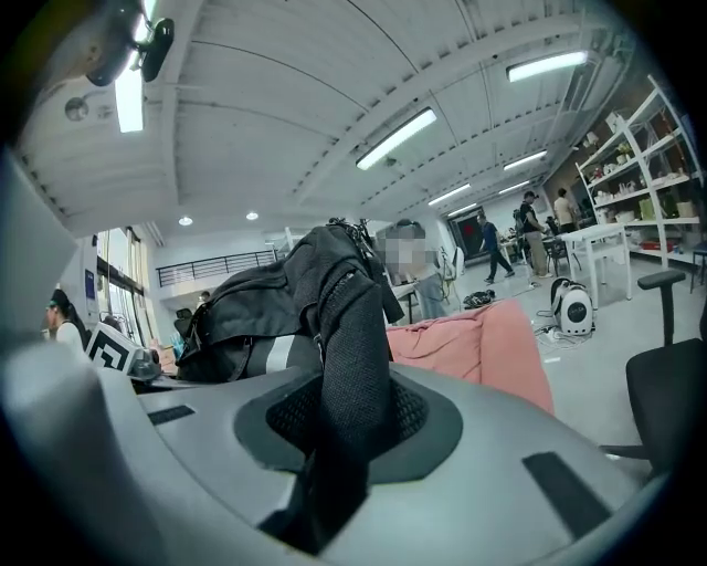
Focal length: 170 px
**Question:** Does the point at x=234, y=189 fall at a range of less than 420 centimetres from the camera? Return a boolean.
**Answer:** true

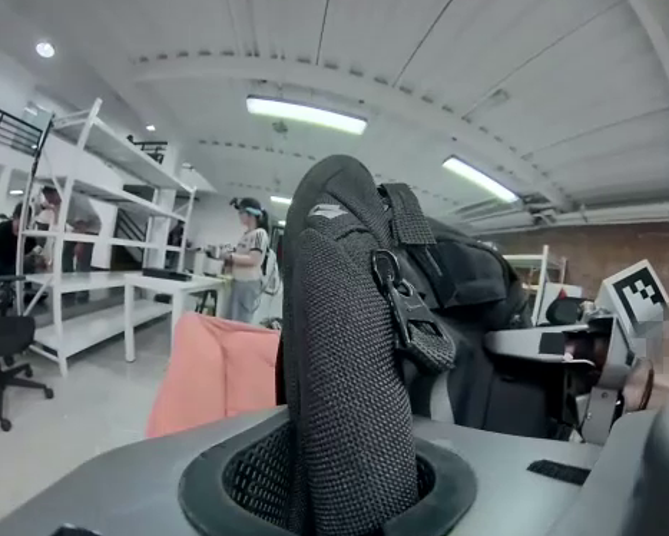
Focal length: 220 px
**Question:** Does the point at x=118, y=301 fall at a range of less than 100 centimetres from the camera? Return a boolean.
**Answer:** false

